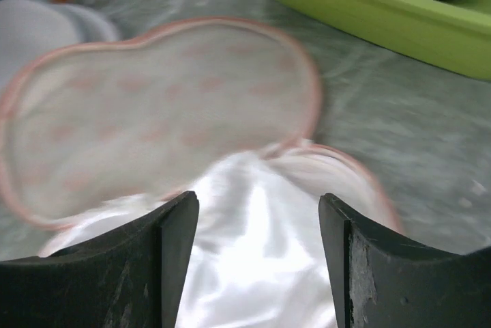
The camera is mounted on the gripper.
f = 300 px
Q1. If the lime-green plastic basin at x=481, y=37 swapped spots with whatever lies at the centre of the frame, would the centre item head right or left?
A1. Right

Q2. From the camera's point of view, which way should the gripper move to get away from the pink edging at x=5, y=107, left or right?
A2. Right

